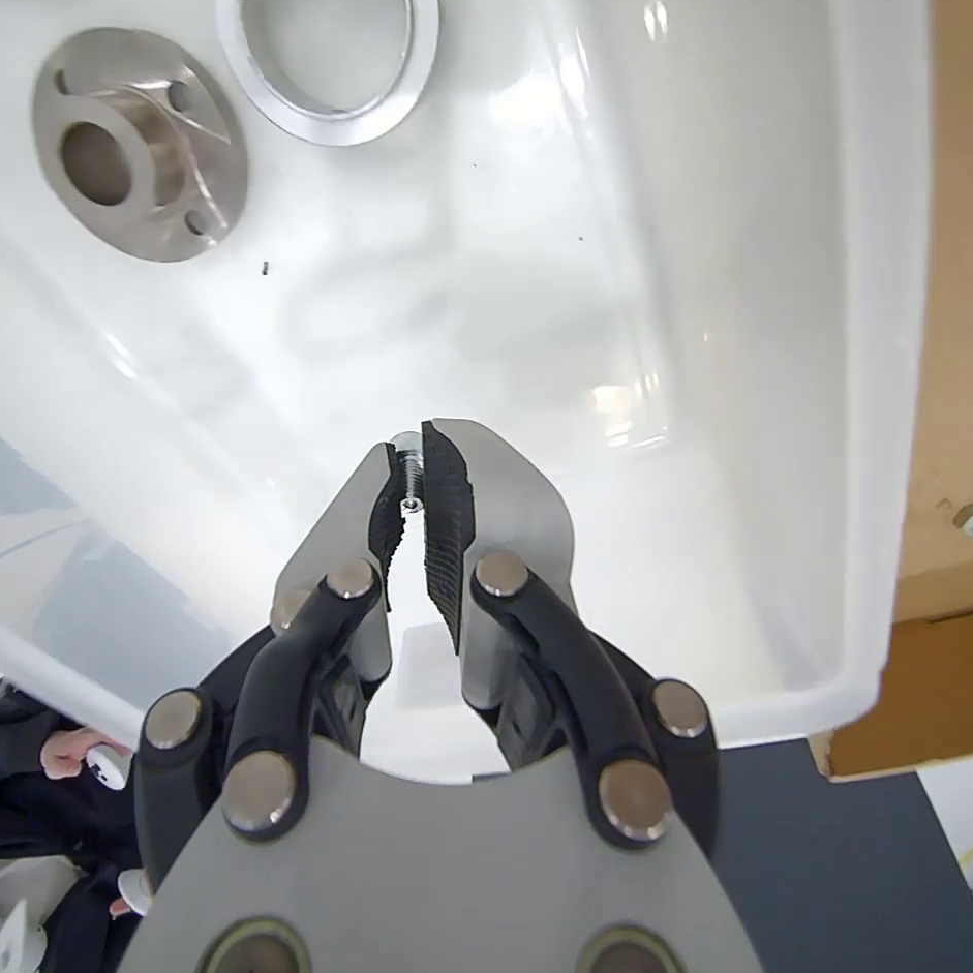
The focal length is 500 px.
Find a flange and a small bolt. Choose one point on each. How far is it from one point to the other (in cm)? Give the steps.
Flange: at (137, 143), depth ≈ 11.1 cm
Small bolt: at (409, 476), depth ≈ 12.5 cm
Offset across the image ≈ 9.8 cm
Depth offset = 12.5 − 11.1 = 1.4 cm
Total distance = √(offset across the image² + depth offset²) = √(9.8² + 1.4²) = 9.9 cm
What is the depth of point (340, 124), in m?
0.117
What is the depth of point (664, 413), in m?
0.172
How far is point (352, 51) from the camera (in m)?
0.114
